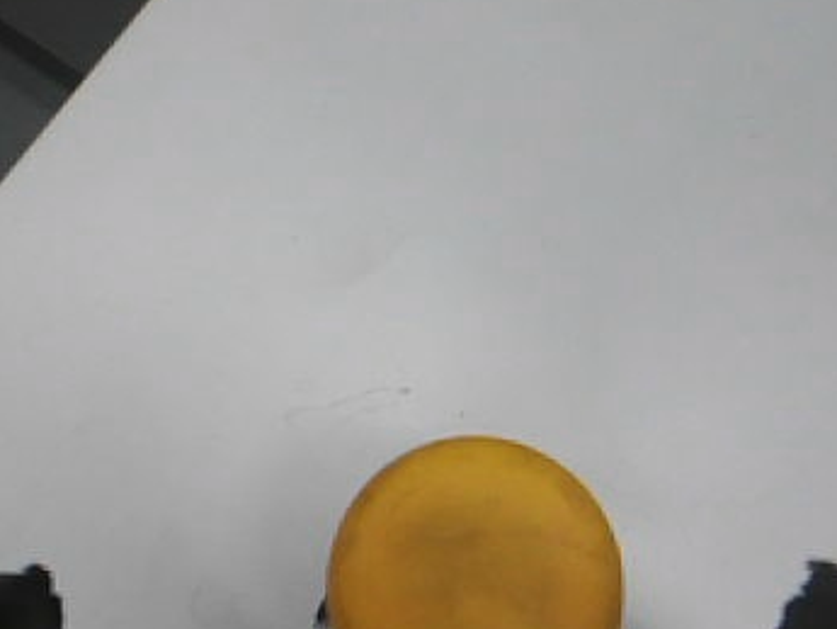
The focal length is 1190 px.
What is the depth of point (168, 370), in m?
0.232
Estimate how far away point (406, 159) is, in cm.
24.4
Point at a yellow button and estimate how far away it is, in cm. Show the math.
Location: (476, 574)
Edges: (328, 588), (622, 588)
Size in pixels = 622 - 328 = 294 px
Actual size ≈ 3.8 cm
Distance = focal length · actual size / size in pixels = 1190 · 3.8 / 294 = 15.4 cm
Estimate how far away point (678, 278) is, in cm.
24.2
